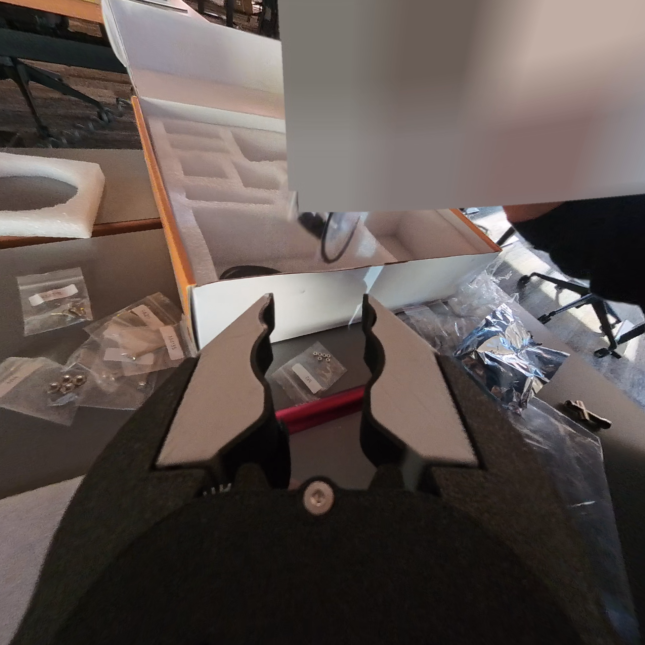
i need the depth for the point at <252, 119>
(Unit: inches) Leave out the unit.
13.8
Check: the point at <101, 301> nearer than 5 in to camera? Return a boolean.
False
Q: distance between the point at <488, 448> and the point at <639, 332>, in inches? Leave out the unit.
102.5
